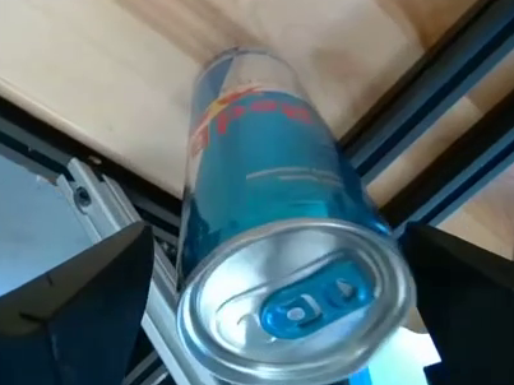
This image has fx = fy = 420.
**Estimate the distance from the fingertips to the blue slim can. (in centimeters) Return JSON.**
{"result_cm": 2.8}

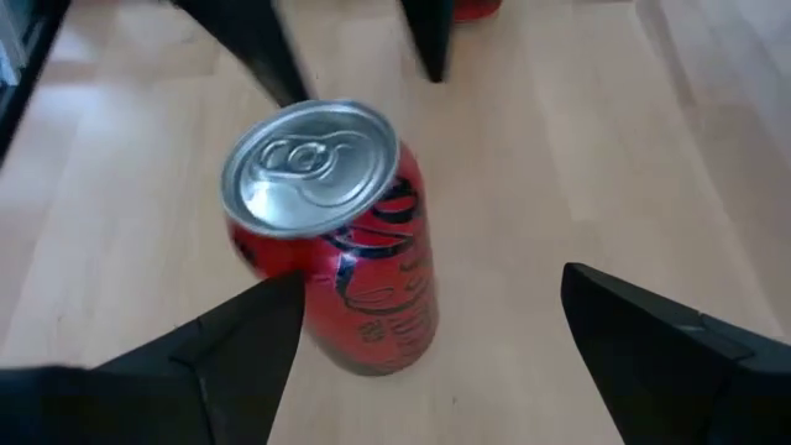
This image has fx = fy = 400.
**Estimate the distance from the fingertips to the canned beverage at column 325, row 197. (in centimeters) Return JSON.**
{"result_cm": 3.8}

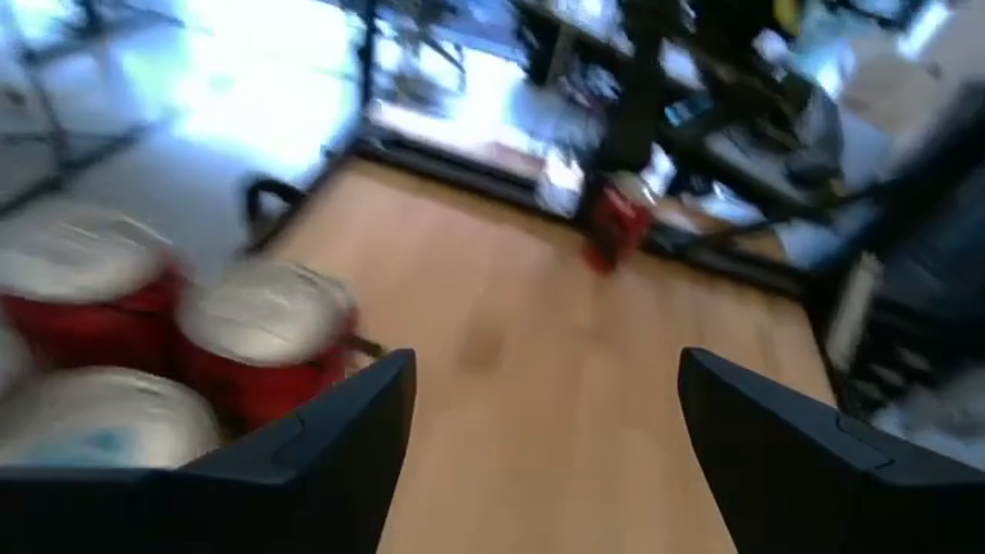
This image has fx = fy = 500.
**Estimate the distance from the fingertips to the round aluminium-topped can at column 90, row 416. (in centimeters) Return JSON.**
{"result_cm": 13.1}

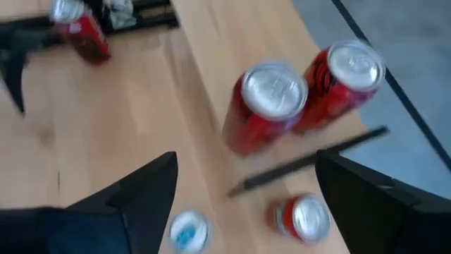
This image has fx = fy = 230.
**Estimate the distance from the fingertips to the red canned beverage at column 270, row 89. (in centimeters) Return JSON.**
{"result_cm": 9.7}

